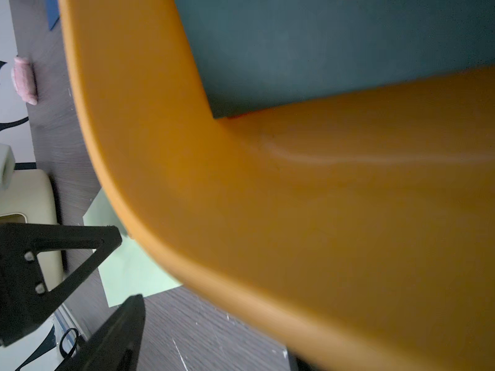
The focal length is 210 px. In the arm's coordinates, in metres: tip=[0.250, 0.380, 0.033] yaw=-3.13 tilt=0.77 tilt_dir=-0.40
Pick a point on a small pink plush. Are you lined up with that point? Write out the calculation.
Small pink plush: pixel (22, 74)
Going straight down, the gripper lands at: (246, 284)
Gap right in the image ≈ -0.412 m
Gap up in the image ≈ 0.169 m
Image right, in the arm's axes = (cos(yaw), sin(yaw)) = (cos(-3.13), sin(-3.13)) = (-1.000, -0.012)
Image up, in the arm's axes = (-sin(yaw), cos(yaw)) = (0.012, -1.000)
Move = gap right × image right + gap up × image up = -0.412 × (-1.000, -0.012) + 0.169 × (0.012, -1.000) = (0.414, -0.164) m
New position = tip + move = (0.250, 0.380) + (0.414, -0.164) = (0.664, 0.216) m
Length of the move = √(0.414² + (-0.164)²) = 0.445 m
Lined up (within 0.02 m)? 0.445 ≥ 0.02, so no
